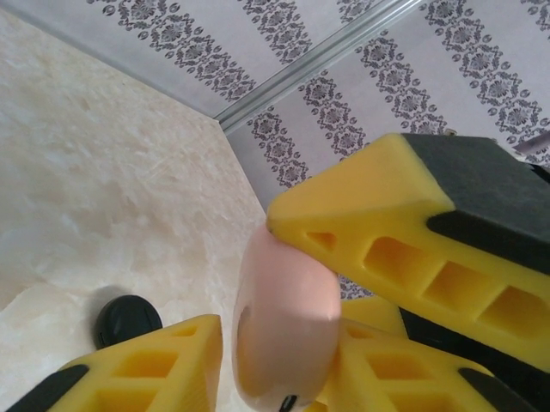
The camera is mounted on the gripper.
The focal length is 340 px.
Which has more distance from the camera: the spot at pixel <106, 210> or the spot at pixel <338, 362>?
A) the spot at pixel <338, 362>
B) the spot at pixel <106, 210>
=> B
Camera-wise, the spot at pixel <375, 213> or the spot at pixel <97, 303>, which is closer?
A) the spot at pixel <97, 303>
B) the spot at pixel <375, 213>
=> B
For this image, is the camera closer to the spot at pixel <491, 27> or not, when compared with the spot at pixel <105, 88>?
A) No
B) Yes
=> A
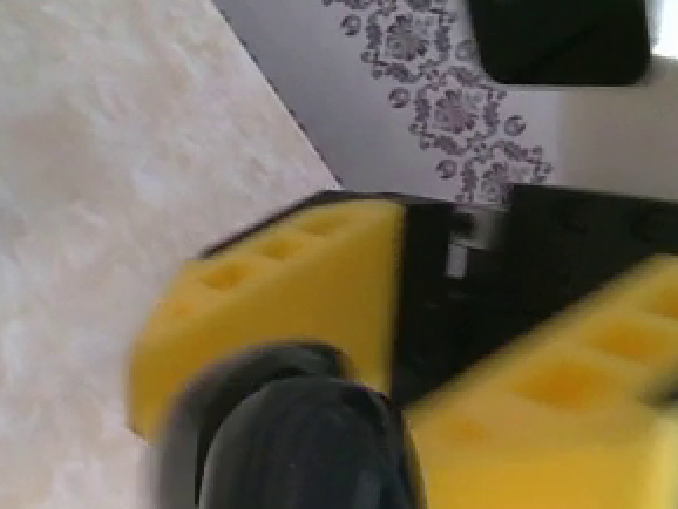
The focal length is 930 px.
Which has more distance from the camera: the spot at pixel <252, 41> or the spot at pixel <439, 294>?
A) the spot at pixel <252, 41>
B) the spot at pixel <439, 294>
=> A
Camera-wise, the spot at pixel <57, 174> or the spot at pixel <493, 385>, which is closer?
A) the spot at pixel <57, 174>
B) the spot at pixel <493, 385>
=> B
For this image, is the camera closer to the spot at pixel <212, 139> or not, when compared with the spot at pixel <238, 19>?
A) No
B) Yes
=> B
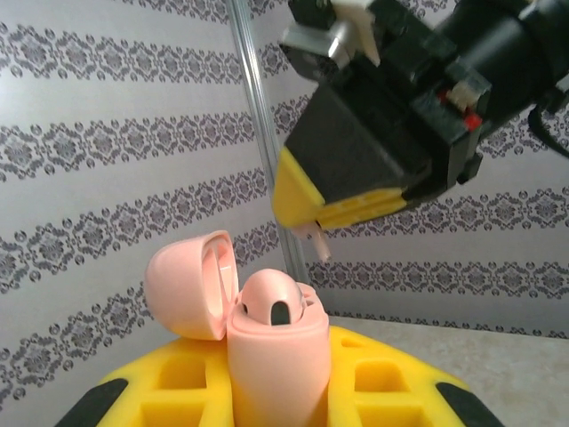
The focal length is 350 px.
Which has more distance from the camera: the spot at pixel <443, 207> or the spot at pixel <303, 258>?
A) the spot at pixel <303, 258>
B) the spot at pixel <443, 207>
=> A
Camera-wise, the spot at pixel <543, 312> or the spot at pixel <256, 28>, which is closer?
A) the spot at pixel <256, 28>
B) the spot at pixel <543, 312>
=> B
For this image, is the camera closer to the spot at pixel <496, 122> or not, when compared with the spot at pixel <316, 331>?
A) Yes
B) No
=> B
